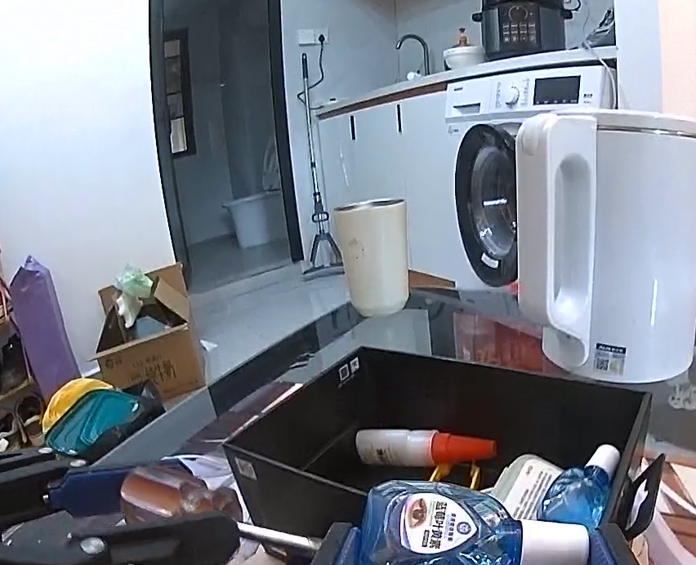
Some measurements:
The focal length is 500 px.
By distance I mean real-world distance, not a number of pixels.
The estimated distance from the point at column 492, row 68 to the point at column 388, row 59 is 1.43 metres.
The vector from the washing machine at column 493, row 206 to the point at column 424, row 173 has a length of 0.48 metres.
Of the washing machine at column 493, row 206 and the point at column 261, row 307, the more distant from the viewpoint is the point at column 261, row 307.
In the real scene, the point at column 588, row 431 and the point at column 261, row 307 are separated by 2.10 metres, point to point.
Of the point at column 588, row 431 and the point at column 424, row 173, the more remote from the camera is the point at column 424, row 173.
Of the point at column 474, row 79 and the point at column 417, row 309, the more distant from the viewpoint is the point at column 474, row 79.
